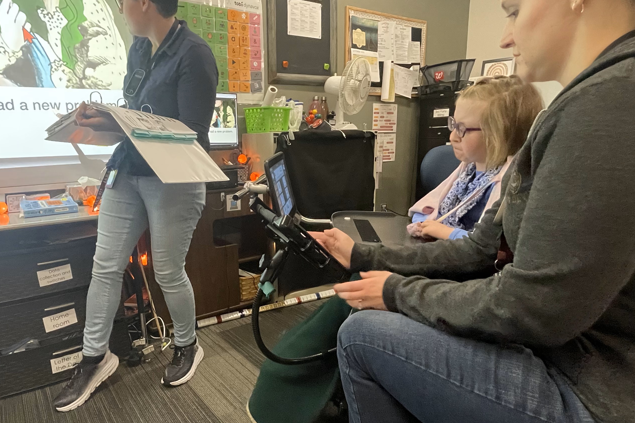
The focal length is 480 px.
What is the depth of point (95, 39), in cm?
187.2
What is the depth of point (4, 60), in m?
1.710
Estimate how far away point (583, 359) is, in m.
0.706
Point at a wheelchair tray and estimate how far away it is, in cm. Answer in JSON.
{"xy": [375, 227], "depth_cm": 159.1}
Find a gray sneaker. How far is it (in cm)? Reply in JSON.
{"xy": [85, 382], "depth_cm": 158.6}
